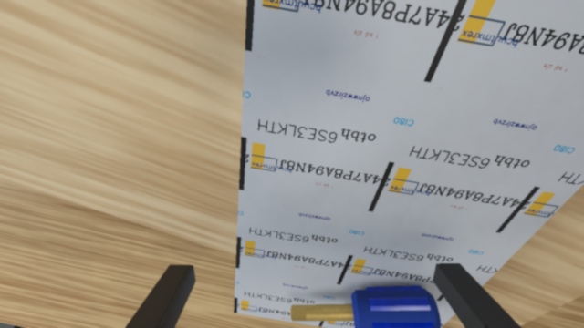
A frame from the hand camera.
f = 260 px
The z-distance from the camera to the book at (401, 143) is 11 centimeters.
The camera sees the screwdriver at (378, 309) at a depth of 15 centimeters.
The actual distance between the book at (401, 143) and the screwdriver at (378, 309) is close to 10 centimeters.
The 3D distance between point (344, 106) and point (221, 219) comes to 11 centimeters.
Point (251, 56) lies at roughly 10 centimeters from the camera.
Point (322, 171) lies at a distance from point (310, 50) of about 5 centimeters.
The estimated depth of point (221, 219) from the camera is 17 centimeters.
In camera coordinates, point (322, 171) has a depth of 12 centimeters.
